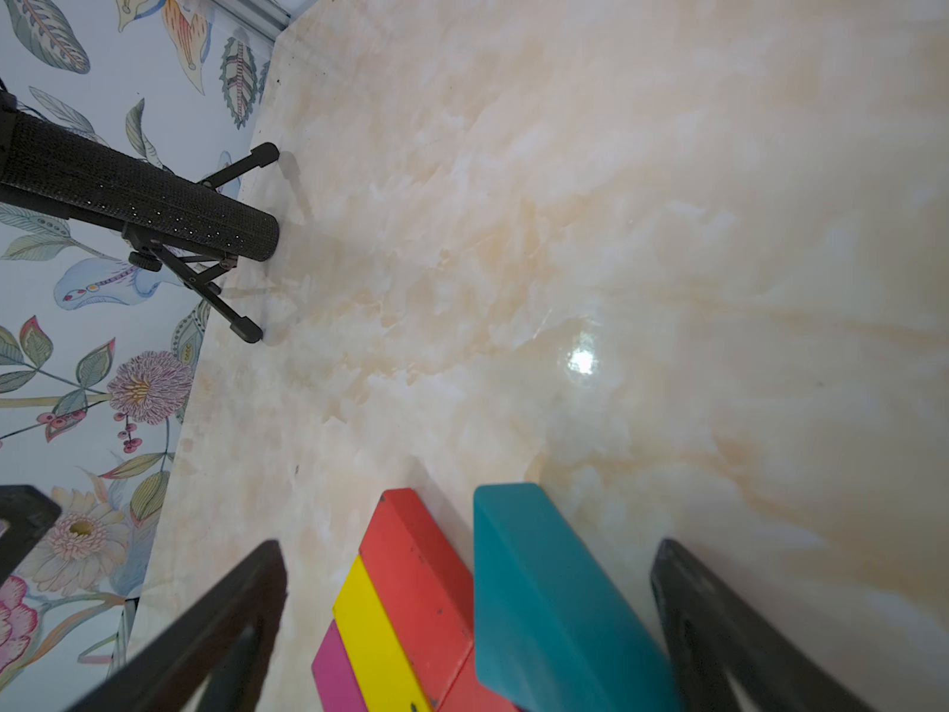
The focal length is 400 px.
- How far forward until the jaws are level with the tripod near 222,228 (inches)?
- 9.4 inches
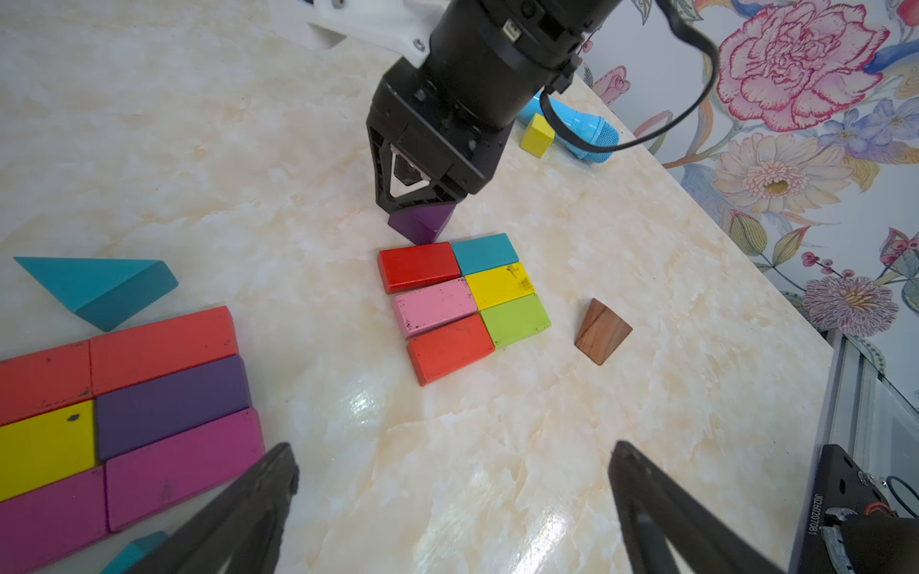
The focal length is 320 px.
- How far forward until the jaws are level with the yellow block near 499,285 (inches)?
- 6.9 inches
